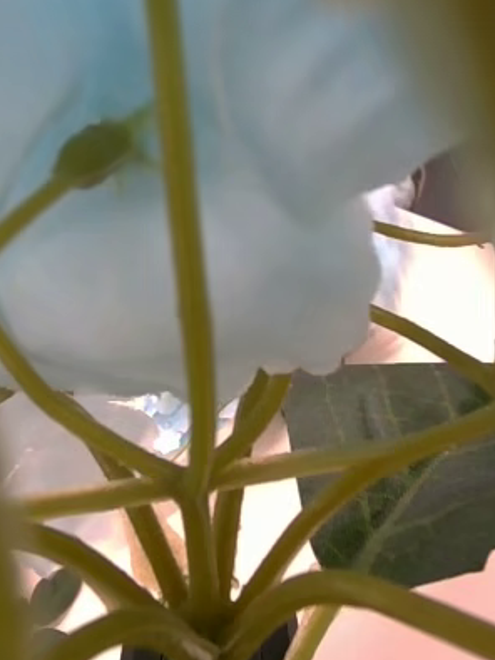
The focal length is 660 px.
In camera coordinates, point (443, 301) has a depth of 28.9 in.
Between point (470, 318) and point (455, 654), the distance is 13.3 in.
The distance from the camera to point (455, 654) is 18.4 in.
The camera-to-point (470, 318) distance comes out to 27.4 in.
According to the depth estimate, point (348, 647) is 20.0 in from the camera.
